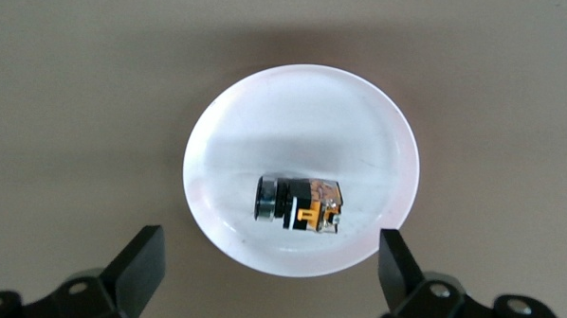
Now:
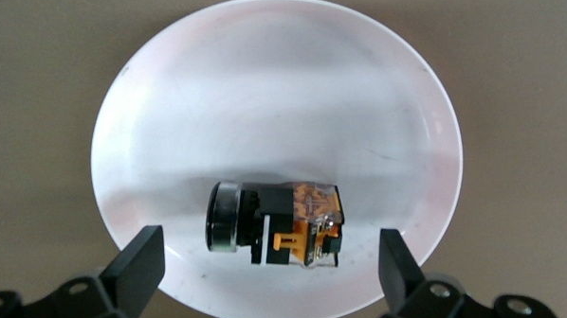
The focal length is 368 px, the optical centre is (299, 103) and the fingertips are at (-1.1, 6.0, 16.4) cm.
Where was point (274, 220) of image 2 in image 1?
[299, 201]
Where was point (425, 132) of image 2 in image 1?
[396, 150]
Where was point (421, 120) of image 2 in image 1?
[394, 142]
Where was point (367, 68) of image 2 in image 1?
[361, 108]
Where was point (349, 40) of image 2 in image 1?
[350, 90]
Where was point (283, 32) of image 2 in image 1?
[309, 84]
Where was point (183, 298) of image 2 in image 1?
[231, 254]
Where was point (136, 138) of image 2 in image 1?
[209, 145]
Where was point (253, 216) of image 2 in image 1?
[286, 197]
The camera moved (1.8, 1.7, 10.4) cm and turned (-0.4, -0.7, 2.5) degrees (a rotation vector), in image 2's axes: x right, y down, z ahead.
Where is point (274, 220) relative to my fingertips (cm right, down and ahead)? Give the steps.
Same point in image 1: (299, 201)
Lens distortion: small
Without the rotation = (299, 201) rotated by (0.4, 0.7, -2.5) degrees = (308, 198)
Shift in x = 308 - 274 = 34 px
Pixels from centre = 308 - 299 = 9 px
Depth = (focal length * move right - pixels from centre * move ahead) / shift = (368 * 1.8 - 9 * 10.4) / 34 = (662.4 - 93.6) / 34 = 568.8 / 34 = 16.7 cm
Right of the camera = (x - centre x) * depth / focal length = (274 - 299) * 16.7 / 368 = -1.1 cm
Down from the camera = (y - centre y) * depth / focal length = (220 - 103) * 16.7 / 368 = 5.3 cm
Offset = (right, down, depth) - fingertips = (-1.1, 5.3, 16.7) - (-1.1, 6.0, 16.4) = (0.0, -0.7, 0.3) cm
If I closed now, would that point be between the fingertips? yes
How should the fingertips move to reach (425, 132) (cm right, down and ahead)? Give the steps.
Same point in image 1: (396, 150)
Lens distortion: small
Without the rotation = (396, 150) rotated by (0.4, 0.7, -2.5) degrees = (403, 143)
Shift in x = 403 - 425 = -22 px
Pixels from centre = 403 - 299 = 104 px
Depth = (focal length * move right - pixels from centre * move ahead) / shift = (368 * 1.8 - 104 * 10.4) / (-22) = (662.4 - 1081.6) / (-22) = -419.2 / (-22) = 19.1 cm
Right of the camera = (x - centre x) * depth / focal length = (425 - 299) * 19.1 / 368 = 6.5 cm
Down from the camera = (y - centre y) * depth / focal length = (132 - 103) * 19.1 / 368 = 1.5 cm
Offset = (right, down, depth) - fingertips = (6.5, 1.5, 19.1) - (-1.1, 6.0, 16.4) = (7.6, -4.5, 2.7) cm
If I closed now, would that point be between the fingertips? no
